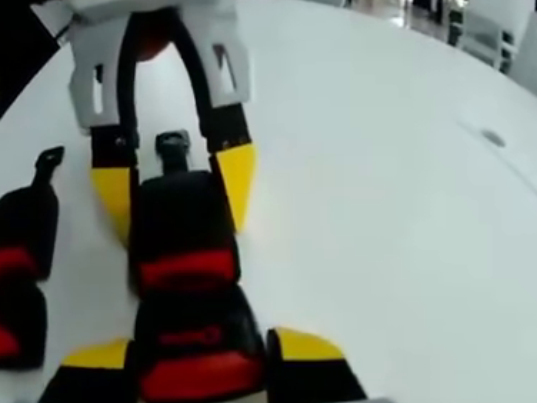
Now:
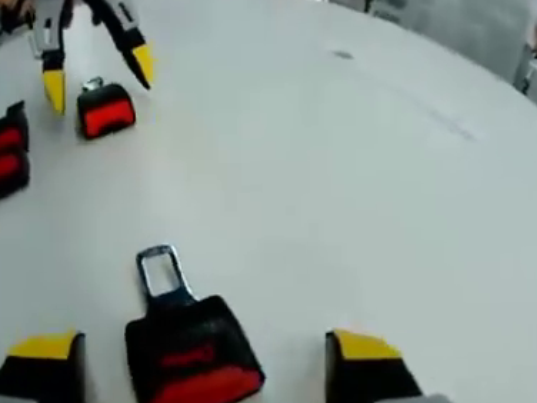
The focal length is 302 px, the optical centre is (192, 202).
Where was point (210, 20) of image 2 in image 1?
[320, 49]
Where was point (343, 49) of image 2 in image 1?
[483, 122]
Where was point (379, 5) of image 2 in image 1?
[468, 40]
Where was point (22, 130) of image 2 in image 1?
[37, 244]
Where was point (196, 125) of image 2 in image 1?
[345, 293]
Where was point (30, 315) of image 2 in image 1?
out of view
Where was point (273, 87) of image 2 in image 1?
[440, 205]
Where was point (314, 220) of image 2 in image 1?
out of view
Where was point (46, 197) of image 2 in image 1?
out of view
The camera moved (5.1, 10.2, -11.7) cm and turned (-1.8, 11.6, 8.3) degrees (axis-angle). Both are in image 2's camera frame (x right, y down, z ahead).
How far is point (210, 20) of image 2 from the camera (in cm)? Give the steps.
Same point in image 1: (320, 49)
Lens distortion: too large to triangulate
Depth ≈ 59.7 cm
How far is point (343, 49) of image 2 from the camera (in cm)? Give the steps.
Same point in image 1: (483, 122)
Lens distortion: too large to triangulate
Depth ≈ 43.9 cm
